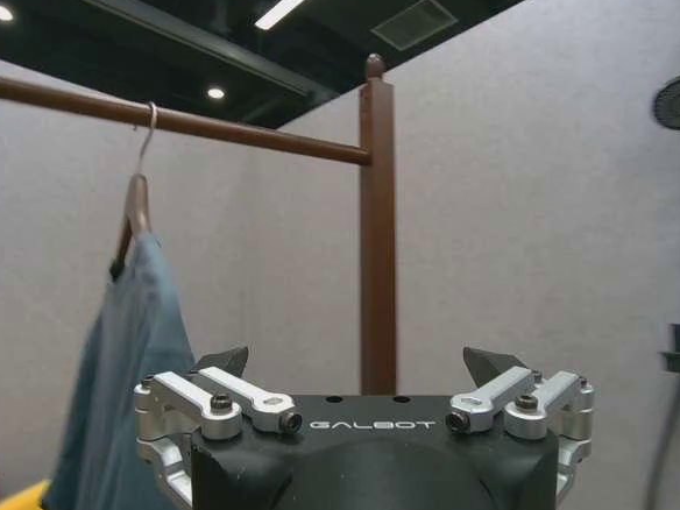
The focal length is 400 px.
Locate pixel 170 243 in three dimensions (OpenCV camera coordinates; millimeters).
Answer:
(-710, -47, 1677)

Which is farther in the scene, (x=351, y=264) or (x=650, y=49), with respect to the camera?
(x=351, y=264)

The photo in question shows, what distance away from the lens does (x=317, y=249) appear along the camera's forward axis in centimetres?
157.3

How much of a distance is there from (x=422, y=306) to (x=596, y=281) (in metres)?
0.458

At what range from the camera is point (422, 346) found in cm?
116.8

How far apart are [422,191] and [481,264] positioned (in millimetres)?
314

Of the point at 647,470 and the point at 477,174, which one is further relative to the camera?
the point at 477,174

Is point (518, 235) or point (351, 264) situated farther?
point (351, 264)

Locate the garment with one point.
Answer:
(130, 366)

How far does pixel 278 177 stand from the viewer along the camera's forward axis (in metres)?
1.657

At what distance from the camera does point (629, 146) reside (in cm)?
87.2

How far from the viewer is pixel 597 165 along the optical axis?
91.3 cm

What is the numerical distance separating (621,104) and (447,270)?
57.3 centimetres

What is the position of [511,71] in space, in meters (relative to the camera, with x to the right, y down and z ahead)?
(0.475, -0.507, 1.093)

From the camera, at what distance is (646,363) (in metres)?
0.805

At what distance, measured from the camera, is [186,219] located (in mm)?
1709

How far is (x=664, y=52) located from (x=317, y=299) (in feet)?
4.021

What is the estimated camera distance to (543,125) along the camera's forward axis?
1016mm

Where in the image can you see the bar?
[202, 125]
